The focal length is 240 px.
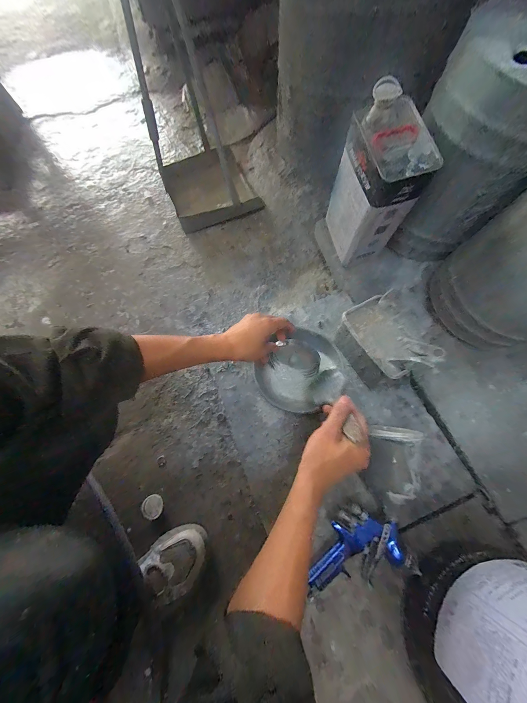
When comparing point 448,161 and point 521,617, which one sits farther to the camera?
point 448,161

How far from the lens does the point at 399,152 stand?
0.404 m

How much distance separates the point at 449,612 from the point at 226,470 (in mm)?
399

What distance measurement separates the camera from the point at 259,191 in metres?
0.802

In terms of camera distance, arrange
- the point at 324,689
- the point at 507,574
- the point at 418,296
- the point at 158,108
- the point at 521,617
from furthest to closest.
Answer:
1. the point at 158,108
2. the point at 418,296
3. the point at 324,689
4. the point at 507,574
5. the point at 521,617

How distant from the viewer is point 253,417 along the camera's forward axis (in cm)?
51.0

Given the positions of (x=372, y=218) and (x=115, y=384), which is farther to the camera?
(x=372, y=218)

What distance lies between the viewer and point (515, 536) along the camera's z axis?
41.9cm

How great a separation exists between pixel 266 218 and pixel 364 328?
0.521 m

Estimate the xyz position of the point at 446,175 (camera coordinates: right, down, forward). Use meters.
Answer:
(0.319, -0.307, 0.421)

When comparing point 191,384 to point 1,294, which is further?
point 1,294

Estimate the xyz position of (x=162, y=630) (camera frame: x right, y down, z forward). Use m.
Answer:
(-0.162, 0.446, 0.386)

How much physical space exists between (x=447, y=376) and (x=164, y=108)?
1377 mm

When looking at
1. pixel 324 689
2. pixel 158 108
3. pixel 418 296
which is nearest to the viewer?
pixel 324 689

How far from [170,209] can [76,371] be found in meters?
0.744

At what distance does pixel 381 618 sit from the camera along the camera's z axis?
1.257 ft

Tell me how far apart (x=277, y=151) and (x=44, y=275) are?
0.837 meters

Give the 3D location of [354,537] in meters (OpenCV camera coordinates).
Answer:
(0.149, 0.304, 0.396)

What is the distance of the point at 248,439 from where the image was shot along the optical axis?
49.6 cm

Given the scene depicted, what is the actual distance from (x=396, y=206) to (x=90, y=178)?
1.031m

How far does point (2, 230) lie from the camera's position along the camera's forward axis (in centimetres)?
80.0

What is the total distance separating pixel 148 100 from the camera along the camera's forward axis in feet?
1.843

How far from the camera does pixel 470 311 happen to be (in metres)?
0.497
